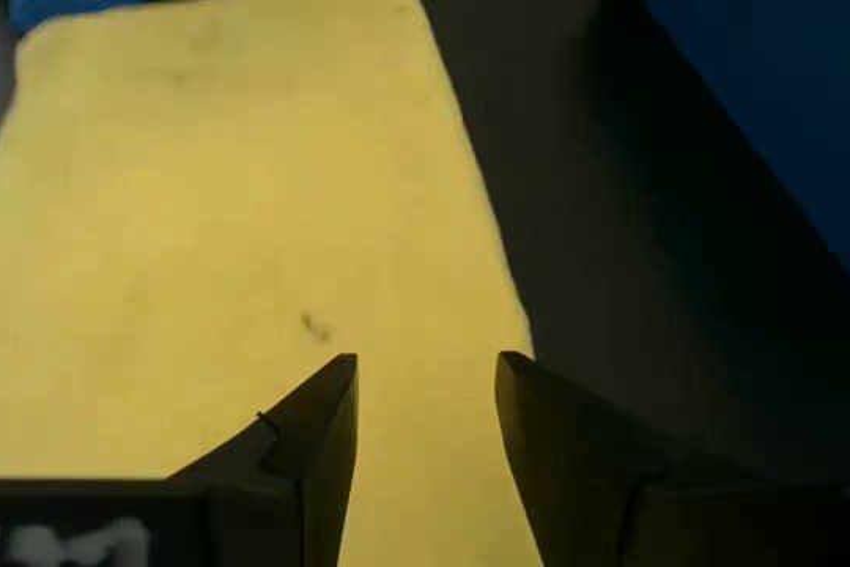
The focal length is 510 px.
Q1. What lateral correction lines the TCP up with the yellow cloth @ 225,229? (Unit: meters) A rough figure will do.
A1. Looks like 0.07 m left.

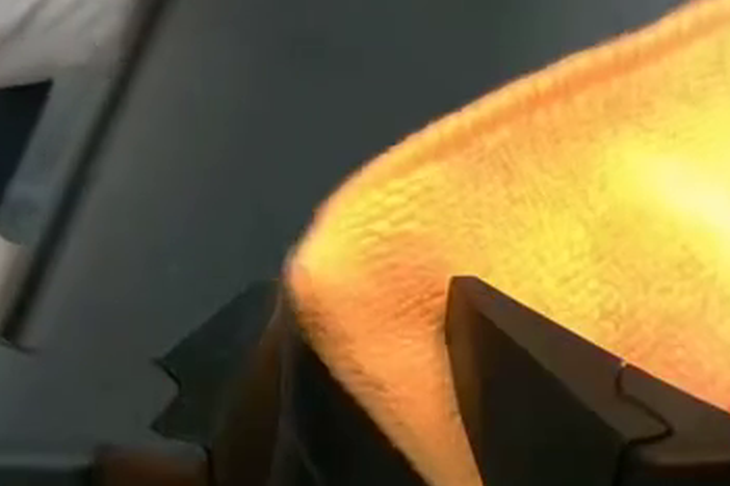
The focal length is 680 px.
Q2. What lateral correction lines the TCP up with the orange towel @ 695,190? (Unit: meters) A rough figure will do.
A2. Looks like 0.05 m right.

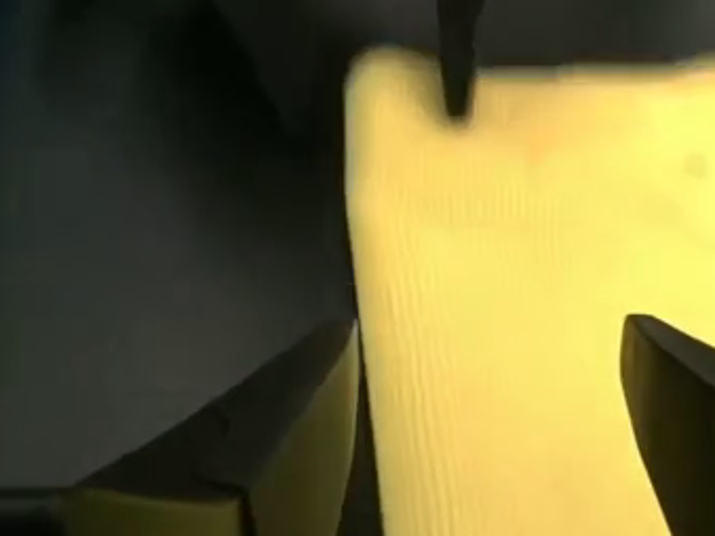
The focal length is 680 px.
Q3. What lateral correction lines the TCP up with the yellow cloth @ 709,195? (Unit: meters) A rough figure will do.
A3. Looks like 0.07 m right.

